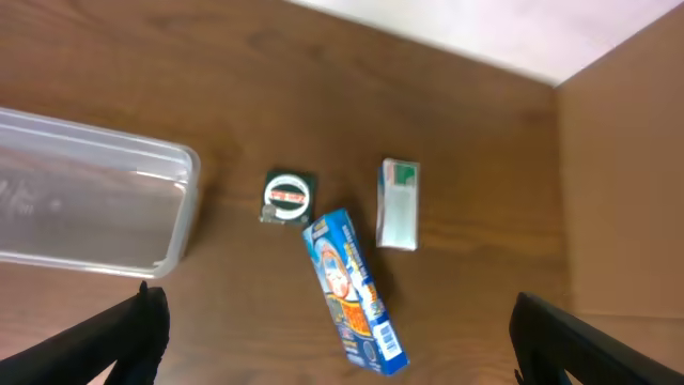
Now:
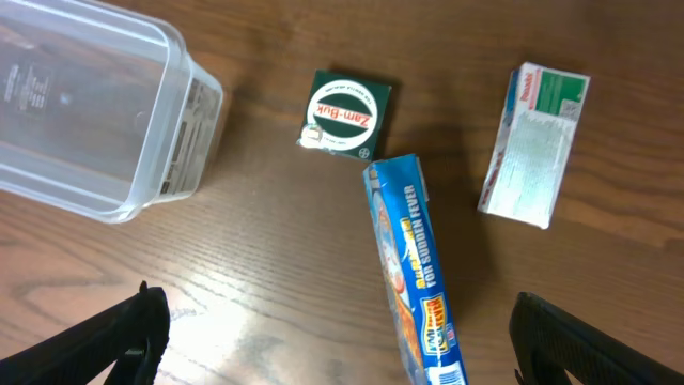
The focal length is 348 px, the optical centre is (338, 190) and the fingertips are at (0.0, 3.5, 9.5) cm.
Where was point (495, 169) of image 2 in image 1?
[381, 219]
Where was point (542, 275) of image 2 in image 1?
[418, 280]
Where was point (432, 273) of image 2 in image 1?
[365, 270]
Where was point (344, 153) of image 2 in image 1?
[291, 221]
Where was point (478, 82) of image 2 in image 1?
[361, 172]
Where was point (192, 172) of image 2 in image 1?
[182, 247]
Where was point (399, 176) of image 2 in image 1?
[338, 220]
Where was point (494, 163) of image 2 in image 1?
[380, 216]
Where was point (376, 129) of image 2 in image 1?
[310, 203]
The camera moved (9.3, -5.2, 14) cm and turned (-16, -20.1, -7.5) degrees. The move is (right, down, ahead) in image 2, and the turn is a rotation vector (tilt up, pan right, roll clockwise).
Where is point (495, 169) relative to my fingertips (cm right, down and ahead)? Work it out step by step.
Match in image 1: (381, 219)
Lens distortion: small
Corrected for the turn = (381, 219) rotated by (16, 20.1, 7.5) degrees = (521, 133)
Shift in y = 133 - 169 = -36 px
Pixels from centre = 133 - 190 = -57 px
Depth = (focal length * move down - pixels from centre * move ahead) / shift = (348 * (-5.2) - (-57) * 14) / (-36) = (-1809.6 - (-798)) / (-36) = -1011.6 / (-36) = 28.1 cm
Right of the camera = (x - centre x) * depth / focal length = (495 - 338) * 28.1 / 348 = 12.7 cm
Down from the camera = (y - centre y) * depth / focal length = (169 - 190) * 28.1 / 348 = -1.7 cm
Offset = (right, down, depth) - fingertips = (12.7, -1.7, 28.1) - (0.0, 3.5, 9.5) = (12.7, -5.2, 18.6) cm
Between the fingers? no
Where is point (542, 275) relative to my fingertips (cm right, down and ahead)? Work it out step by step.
Match in image 1: (418, 280)
Lens distortion: small
Corrected for the turn = (418, 280) rotated by (16, 20.1, 7.5) degrees = (550, 205)
Shift in y = 205 - 275 = -70 px
Pixels from centre = 205 - 190 = 15 px
Depth = (focal length * move down - pixels from centre * move ahead) / shift = (348 * (-5.2) - 15 * 14) / (-70) = (-1809.6 - 210) / (-70) = -2019.6 / (-70) = 28.9 cm
Right of the camera ≈ 17.1 cm
Down from the camera ≈ 7.1 cm
Offset = (right, down, depth) - fingertips = (17.1, 7.1, 28.9) - (0.0, 3.5, 9.5) = (17.1, 3.6, 19.4) cm
Between the fingers? no
